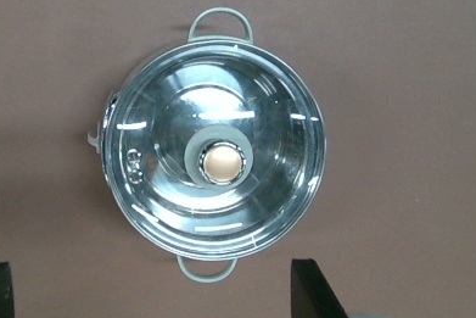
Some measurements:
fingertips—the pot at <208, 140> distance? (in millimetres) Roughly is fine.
307

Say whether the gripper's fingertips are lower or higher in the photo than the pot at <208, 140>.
lower

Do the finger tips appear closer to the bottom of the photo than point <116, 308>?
no

